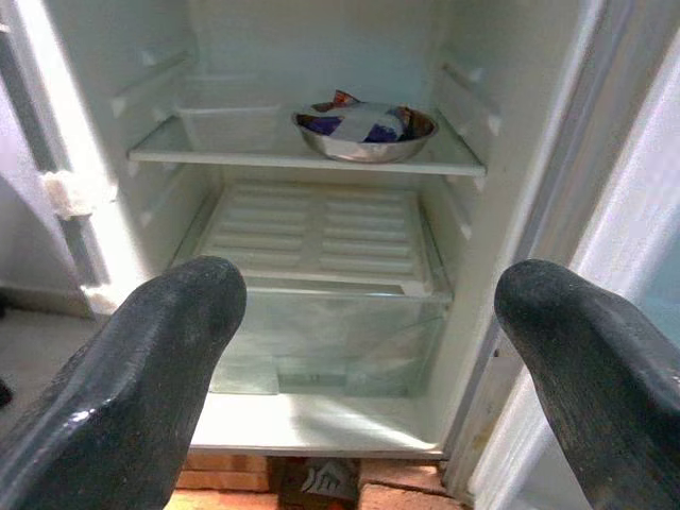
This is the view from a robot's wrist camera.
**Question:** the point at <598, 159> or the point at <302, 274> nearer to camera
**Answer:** The point at <598, 159>

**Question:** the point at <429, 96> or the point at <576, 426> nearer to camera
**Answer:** The point at <576, 426>

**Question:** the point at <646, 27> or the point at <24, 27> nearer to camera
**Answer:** The point at <646, 27>

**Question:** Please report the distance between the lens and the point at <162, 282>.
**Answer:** 0.079 m

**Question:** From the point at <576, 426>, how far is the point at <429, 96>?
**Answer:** 0.668 m

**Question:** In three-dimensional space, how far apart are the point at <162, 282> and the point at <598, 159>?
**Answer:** 0.335 m

